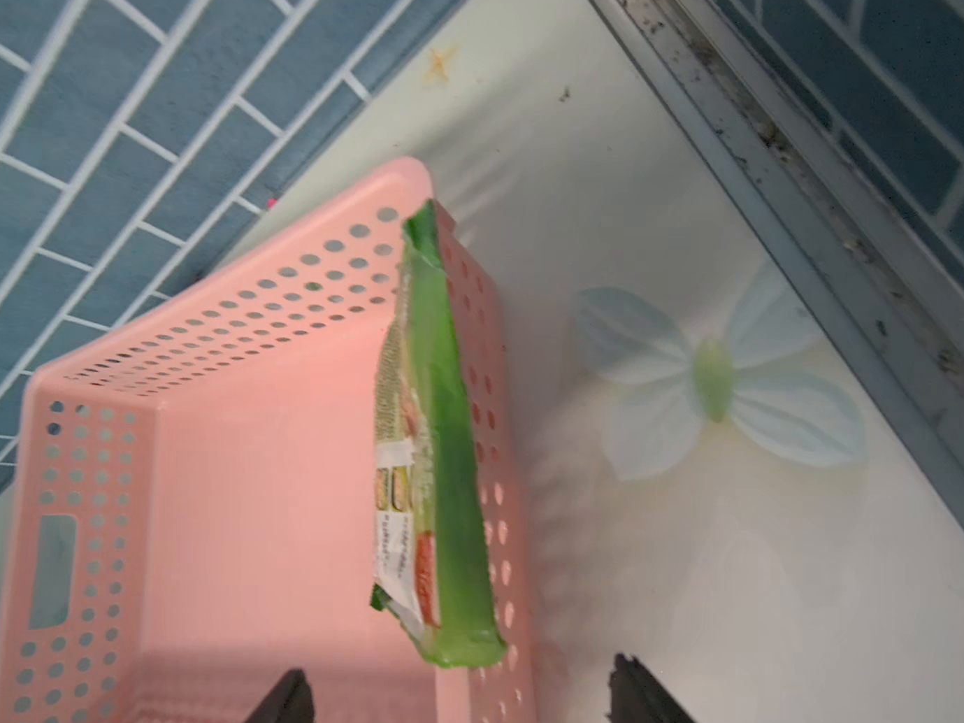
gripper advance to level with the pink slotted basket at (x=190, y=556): 7.8in.
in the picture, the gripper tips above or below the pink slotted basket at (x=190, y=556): Below.
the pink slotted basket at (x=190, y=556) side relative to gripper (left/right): Left.
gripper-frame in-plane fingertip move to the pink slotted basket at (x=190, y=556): 7.5in to the left, 5.9in down.
